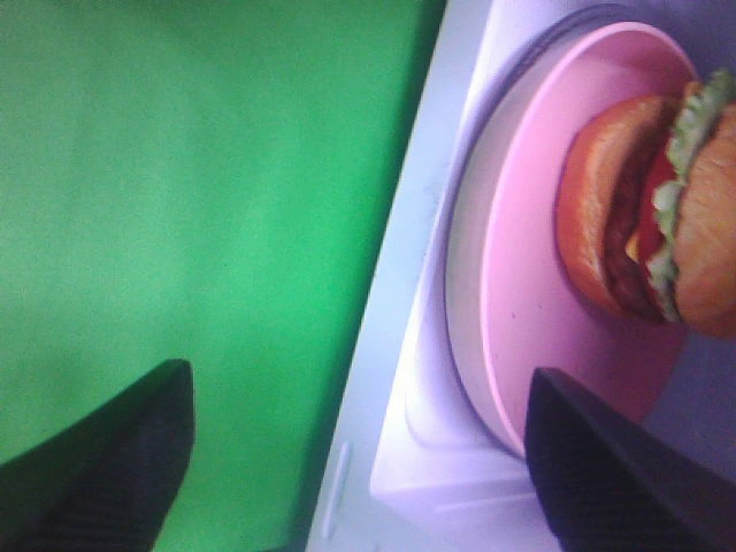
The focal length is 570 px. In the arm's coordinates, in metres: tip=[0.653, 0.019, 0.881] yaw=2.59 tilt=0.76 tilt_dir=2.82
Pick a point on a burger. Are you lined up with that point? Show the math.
Burger: at (645, 217)
Where the gripper would land if it went straight down: (141, 295)
Error right in the image: about 0.169 m
Error up in the image: about 0.023 m
Image right, in the arm's axes = (cos(yaw), sin(yaw)) = (cos(2.59), sin(2.59)) = (-0.852, 0.524)
Image up, in the arm's axes = (-sin(yaw), cos(yaw)) = (-0.524, -0.852)
Move = error right * image right + error up * image up = 0.169 * (-0.852, 0.524) + 0.023 * (-0.524, -0.852) = (-0.156, 0.069) m
New position = tip + move = (0.653, 0.019) + (-0.156, 0.069) = (0.497, 0.088) m
Distance to move = sqrt((-0.156)^2 + 0.069^2) = 0.171 m
Lined up (within 0.02 m)? 0.171 >= 0.02, so no
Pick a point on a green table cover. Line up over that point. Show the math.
Green table cover: at (202, 152)
Where the gripper would land if it went straight down: (141, 295)
Error right in the image: about 0.028 m
Error up in the image: about 0.049 m
Image right, in the arm's axes = (cos(yaw), sin(yaw)) = (cos(2.59), sin(2.59)) = (-0.852, 0.524)
Image up, in the arm's axes = (-sin(yaw), cos(yaw)) = (-0.524, -0.852)
Move = error right * image right + error up * image up = 0.028 * (-0.852, 0.524) + 0.049 * (-0.524, -0.852) = (-0.050, -0.027) m
New position = tip + move = (0.653, 0.019) + (-0.050, -0.027) = (0.603, -0.008) m
Distance to move = sqrt((-0.050)^2 + (-0.027)^2) = 0.057 m
Lined up already (within 0.02 m)? 0.057 >= 0.02, so no
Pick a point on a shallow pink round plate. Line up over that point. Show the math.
Shallow pink round plate: at (518, 319)
Where the gripper would land if it went straight down: (141, 295)
Error right in the image: about 0.149 m
Error up in the image: about -0.027 m
Image right, in the arm's axes = (cos(yaw), sin(yaw)) = (cos(2.59), sin(2.59)) = (-0.852, 0.524)
Image up, in the arm's axes = (-sin(yaw), cos(yaw)) = (-0.524, -0.852)
Move = error right * image right + error up * image up = 0.149 * (-0.852, 0.524) + (-0.027) * (-0.524, -0.852) = (-0.113, 0.101) m
New position = tip + move = (0.653, 0.019) + (-0.113, 0.101) = (0.540, 0.120) m
Distance to move = sqrt((-0.113)^2 + 0.101^2) = 0.152 m
Lined up already (within 0.02 m)? 0.152 >= 0.02, so no
